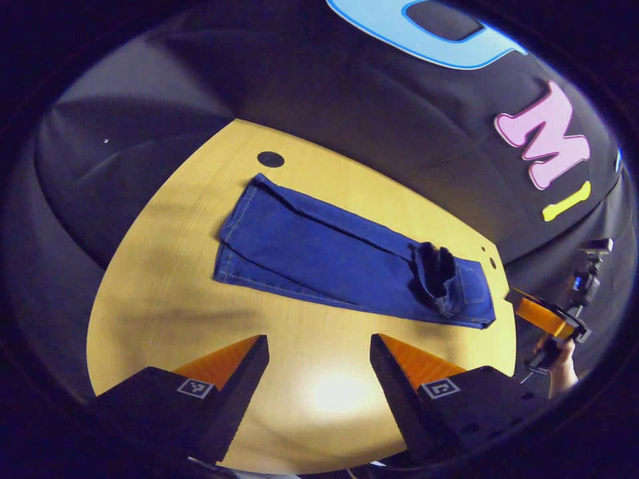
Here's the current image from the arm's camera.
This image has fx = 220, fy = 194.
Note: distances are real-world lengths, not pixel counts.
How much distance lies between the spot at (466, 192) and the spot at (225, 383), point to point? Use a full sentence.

The straight-line distance between the spot at (466, 192) and the spot at (225, 383) is 666 millimeters.

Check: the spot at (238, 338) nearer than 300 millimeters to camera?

yes

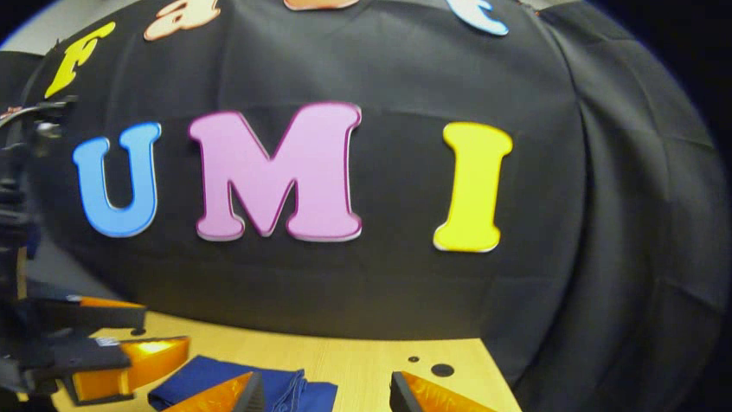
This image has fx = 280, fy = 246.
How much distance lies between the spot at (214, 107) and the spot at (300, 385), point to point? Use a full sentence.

The straight-line distance between the spot at (214, 107) and the spot at (300, 385) is 683 millimeters.

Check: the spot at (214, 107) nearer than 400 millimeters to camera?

no

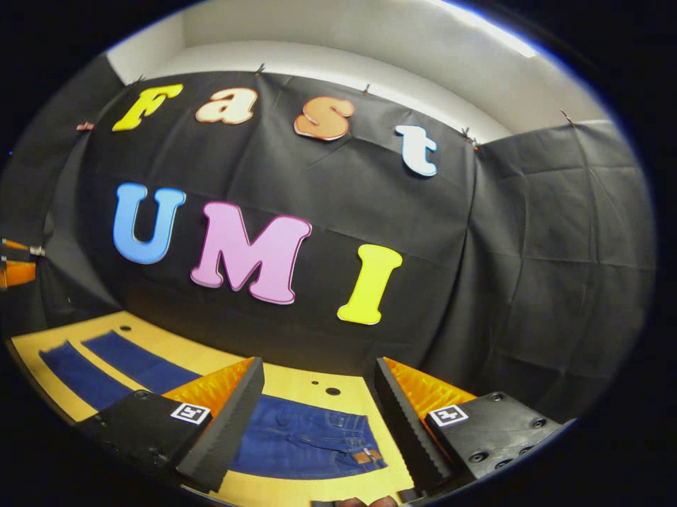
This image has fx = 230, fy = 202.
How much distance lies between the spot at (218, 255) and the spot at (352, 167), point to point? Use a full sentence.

The straight-line distance between the spot at (218, 255) and the spot at (352, 167) is 526 millimeters.

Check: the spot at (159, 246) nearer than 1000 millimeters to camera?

yes

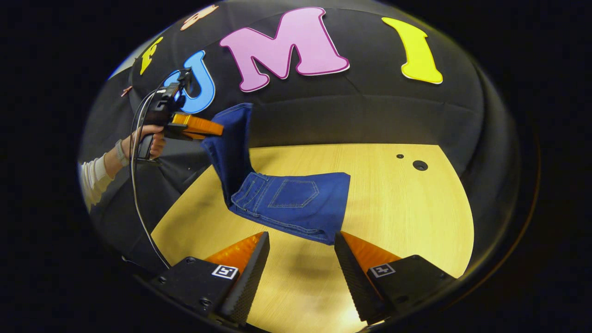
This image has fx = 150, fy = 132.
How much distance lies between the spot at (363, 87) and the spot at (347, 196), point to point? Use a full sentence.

The straight-line distance between the spot at (363, 87) and the spot at (347, 196) is 357 millimeters.

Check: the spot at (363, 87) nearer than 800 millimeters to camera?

yes

